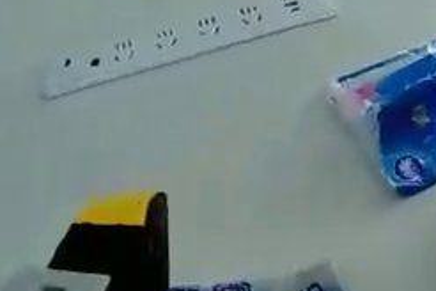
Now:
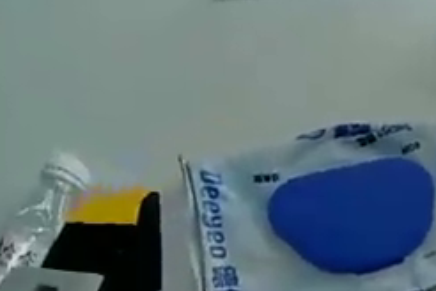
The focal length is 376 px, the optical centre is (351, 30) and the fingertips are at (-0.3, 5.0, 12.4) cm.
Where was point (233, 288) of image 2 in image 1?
out of view
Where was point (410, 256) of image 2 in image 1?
out of view
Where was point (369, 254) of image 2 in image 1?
out of view
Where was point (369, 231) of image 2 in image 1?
out of view
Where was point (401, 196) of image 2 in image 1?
out of view
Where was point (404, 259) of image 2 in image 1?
out of view
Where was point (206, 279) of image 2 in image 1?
out of view
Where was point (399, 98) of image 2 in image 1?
[252, 220]
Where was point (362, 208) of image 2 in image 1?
out of view
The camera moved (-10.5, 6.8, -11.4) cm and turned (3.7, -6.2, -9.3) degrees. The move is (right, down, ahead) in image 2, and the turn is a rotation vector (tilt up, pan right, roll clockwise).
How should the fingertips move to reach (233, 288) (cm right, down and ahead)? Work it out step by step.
Same point in image 1: out of view, so can't triangulate
Depth ≈ 16.5 cm
Right of the camera ≈ -6.6 cm
Down from the camera ≈ 14.3 cm
Offset = (right, down, depth) - fingertips = (-6.6, 14.3, 16.5) - (-0.3, 5.0, 12.4) = (-6.3, 9.3, 4.1) cm
If I closed now, would that point be between the fingertips? no
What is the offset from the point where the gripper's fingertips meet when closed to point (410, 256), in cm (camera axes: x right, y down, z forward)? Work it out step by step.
Same point in image 1: out of view, so can't triangulate
Depth ≈ 19.8 cm
Right of the camera ≈ 3.6 cm
Down from the camera ≈ 13.8 cm
Offset = (right, down, depth) - fingertips = (3.6, 13.8, 19.8) - (-0.3, 5.0, 12.4) = (3.9, 8.8, 7.4) cm
If I closed now, would that point be between the fingertips? no
